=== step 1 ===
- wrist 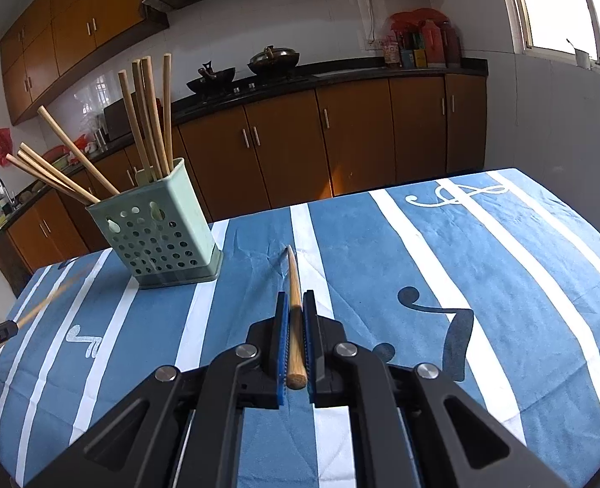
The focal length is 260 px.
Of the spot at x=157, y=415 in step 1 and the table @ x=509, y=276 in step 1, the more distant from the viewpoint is the table @ x=509, y=276 in step 1.
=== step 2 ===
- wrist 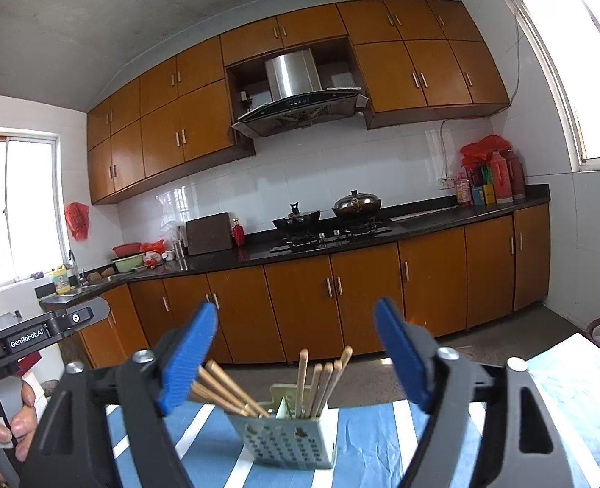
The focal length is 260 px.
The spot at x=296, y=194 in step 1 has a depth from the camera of 153.7 cm.
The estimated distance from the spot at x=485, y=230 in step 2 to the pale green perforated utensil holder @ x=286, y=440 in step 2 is 148.8 cm.
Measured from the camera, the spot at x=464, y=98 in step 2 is 129.8 cm away.
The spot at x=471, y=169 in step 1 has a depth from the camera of 153.1 cm.
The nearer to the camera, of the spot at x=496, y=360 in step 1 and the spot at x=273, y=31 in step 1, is the spot at x=496, y=360 in step 1.
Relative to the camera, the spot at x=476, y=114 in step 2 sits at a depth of 152.5 cm.
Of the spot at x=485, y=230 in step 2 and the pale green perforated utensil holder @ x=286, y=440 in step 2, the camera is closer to the pale green perforated utensil holder @ x=286, y=440 in step 2.
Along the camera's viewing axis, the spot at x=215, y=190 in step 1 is 145.6 cm out.
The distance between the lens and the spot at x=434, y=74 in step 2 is 130.3 cm.
